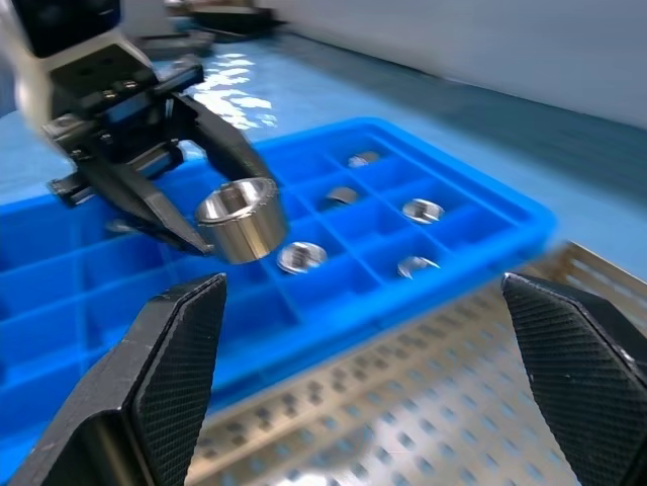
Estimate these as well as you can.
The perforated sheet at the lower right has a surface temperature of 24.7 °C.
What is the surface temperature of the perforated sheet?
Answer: The perforated sheet's surface temperature is 24.7 °C.
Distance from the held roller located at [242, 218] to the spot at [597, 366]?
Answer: about 11.6 cm
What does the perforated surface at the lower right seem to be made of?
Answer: It seems to be made of metal.
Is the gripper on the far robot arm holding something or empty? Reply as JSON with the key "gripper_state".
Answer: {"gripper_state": "holding something"}
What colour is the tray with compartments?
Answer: The tray is blue.
